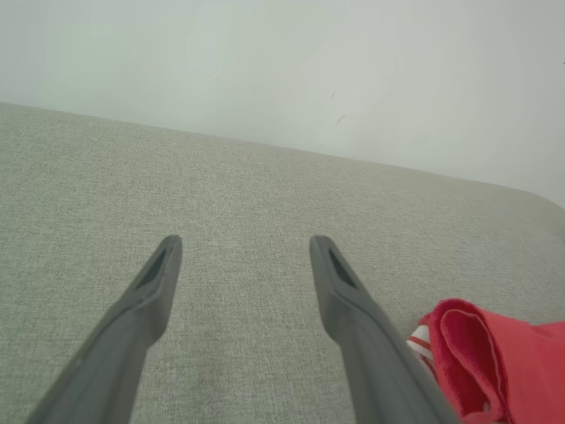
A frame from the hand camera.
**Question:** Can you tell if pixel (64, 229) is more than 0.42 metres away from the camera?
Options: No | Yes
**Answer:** No

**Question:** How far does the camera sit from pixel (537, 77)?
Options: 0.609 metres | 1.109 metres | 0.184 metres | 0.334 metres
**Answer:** 0.609 metres

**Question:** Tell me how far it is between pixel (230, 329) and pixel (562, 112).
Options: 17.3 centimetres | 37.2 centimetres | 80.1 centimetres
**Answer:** 80.1 centimetres

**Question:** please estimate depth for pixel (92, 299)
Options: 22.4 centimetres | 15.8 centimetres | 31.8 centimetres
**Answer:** 15.8 centimetres

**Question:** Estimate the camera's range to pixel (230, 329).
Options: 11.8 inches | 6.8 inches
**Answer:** 6.8 inches

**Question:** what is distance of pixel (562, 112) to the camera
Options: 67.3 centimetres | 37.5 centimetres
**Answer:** 67.3 centimetres

